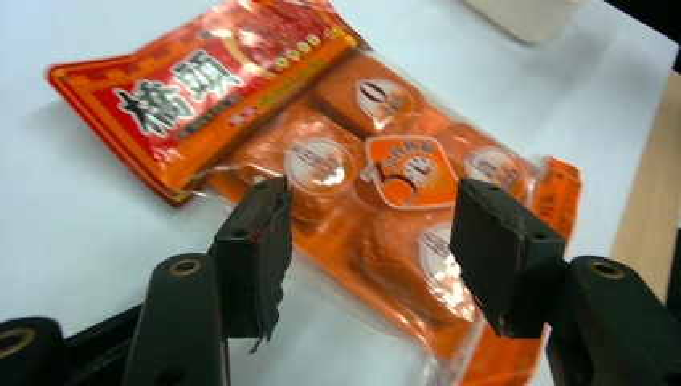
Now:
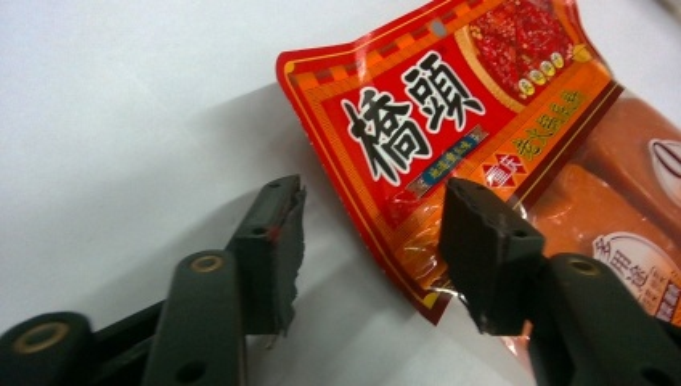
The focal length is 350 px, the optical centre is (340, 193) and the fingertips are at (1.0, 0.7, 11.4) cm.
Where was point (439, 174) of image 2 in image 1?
[198, 126]
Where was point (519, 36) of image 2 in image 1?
[278, 28]
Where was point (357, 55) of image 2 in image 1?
[134, 61]
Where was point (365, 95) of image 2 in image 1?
[140, 85]
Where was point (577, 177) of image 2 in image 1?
[296, 112]
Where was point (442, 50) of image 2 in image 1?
[208, 48]
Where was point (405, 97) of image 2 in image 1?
[174, 82]
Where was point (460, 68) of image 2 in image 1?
[223, 57]
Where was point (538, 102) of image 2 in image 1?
[290, 70]
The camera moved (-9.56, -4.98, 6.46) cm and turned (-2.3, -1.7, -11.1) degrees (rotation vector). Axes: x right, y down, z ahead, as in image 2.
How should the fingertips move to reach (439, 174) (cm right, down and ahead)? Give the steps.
Same point in image 1: (198, 126)
Lens distortion: small
Without the rotation = (198, 126) rotated by (2.3, 1.7, 11.1) degrees = (225, 87)
Parallax in x = 225 - 439 = -214 px
Pixels from centre = 225 - 340 = -115 px
Depth = (focal length × move right - pixels from centre × move ahead) / parallax = (350 × (-9.56) - (-115) × 6.46) / (-214) = (-3346 - (-742.9)) / (-214) = -2603.1 / (-214) = 12.2 cm
Right of the camera = (x - centre x) × depth / focal length = (439 - 340) × 12.2 / 350 = 3.5 cm
Down from the camera = (y - centre y) × depth / focal length = (174 - 193) × 12.2 / 350 = -0.7 cm
Offset = (right, down, depth) - fingertips = (3.5, -0.7, 12.2) - (1.0, 0.7, 11.4) = (2.5, -1.4, 0.8) cm
Is that point where the fingertips would close? maybe
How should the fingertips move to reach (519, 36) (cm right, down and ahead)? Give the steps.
Same point in image 1: (278, 28)
Lens distortion: small
Without the rotation = (278, 28) rotated by (2.3, 1.7, 11.1) degrees = (322, 3)
Parallax in x = 322 - 519 = -197 px
Pixels from centre = 322 - 340 = -18 px
Depth = (focal length × move right - pixels from centre × move ahead) / parallax = (350 × (-9.56) - (-18) × 6.46) / (-197) = (-3346 - (-116.28)) / (-197) = -3229.72 / (-197) = 16.4 cm
Right of the camera = (x - centre x) × depth / focal length = (519 - 340) × 16.4 / 350 = 8.4 cm
Down from the camera = (y - centre y) × depth / focal length = (36 - 193) × 16.4 / 350 = -7.4 cm
Offset = (right, down, depth) - fingertips = (8.4, -7.4, 16.4) - (1.0, 0.7, 11.4) = (7.4, -8.1, 5.0) cm
Is that point where the fingertips would close? no
